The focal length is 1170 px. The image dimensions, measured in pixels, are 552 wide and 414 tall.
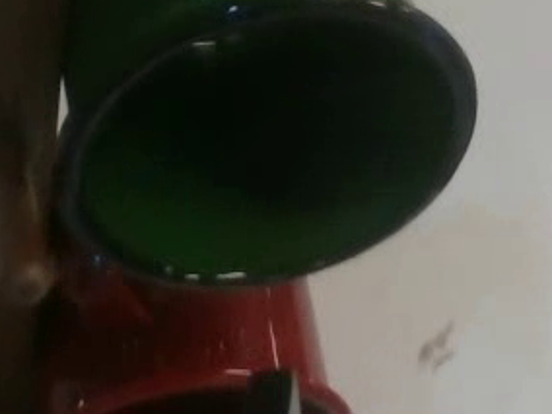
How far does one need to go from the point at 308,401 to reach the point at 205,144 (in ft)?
0.28

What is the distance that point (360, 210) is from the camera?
0.27m

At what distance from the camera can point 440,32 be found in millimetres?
228

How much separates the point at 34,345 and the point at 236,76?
0.358 ft

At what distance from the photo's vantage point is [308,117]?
0.936 ft

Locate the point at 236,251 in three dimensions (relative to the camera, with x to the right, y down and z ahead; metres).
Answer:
(-0.009, 0.010, 0.268)

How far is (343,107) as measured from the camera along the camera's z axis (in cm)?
28.0

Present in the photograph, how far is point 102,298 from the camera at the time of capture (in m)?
0.31

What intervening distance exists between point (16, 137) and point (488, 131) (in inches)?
12.79

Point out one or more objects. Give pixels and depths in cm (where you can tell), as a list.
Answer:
- green mug (263, 117): 28.9 cm
- red mug (173, 397)

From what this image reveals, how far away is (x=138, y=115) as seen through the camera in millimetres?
276

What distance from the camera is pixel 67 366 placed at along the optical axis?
0.33 meters

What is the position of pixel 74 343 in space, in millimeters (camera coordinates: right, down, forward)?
(-55, 38, 329)

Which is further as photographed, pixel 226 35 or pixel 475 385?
pixel 475 385

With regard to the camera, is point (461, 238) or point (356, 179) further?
point (461, 238)

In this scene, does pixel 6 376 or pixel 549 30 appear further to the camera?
pixel 549 30

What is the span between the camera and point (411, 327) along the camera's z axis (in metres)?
0.48

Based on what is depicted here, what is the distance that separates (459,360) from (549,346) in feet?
0.14
